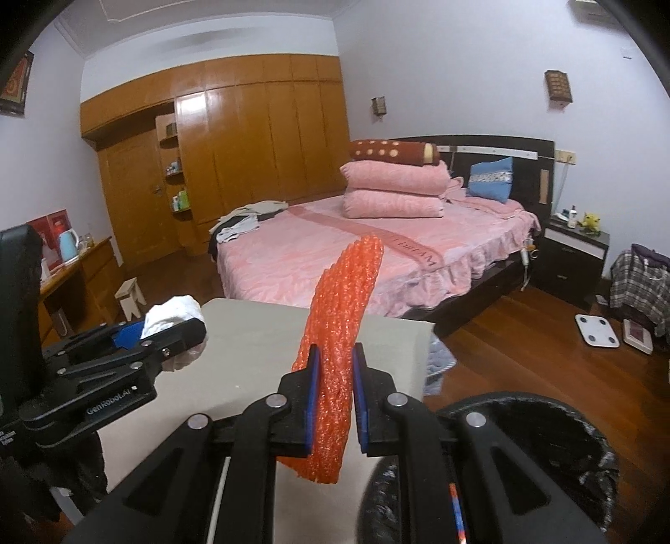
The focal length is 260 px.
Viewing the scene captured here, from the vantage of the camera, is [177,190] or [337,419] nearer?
[337,419]

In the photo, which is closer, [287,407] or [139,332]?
[287,407]

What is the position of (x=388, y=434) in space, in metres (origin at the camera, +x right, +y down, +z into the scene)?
(0.016, 0.044, 0.066)

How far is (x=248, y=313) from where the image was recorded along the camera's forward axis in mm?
612

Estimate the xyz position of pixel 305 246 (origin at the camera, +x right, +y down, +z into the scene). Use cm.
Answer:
(-13.4, -17.4, 113.4)

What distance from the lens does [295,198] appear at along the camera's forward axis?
3.330 metres

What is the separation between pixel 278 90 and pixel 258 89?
0.899 ft

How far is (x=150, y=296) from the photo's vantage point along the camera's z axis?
206.5cm

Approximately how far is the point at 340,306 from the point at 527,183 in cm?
208.6

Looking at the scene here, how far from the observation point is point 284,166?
3.085m

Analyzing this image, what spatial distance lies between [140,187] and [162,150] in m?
0.653

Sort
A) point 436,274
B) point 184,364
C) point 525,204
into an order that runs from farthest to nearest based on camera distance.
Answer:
point 525,204, point 436,274, point 184,364

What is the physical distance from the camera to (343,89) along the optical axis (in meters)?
2.971

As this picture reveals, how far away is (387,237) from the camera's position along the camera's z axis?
3.754ft

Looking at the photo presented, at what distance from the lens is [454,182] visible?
1.943 metres

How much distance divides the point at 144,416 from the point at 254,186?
313.1 centimetres

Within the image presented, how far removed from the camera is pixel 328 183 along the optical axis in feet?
11.410

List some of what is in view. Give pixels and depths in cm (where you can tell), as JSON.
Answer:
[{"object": "pink bed", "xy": [307, 255], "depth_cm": 104.8}, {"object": "orange foam net", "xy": [341, 330]}]
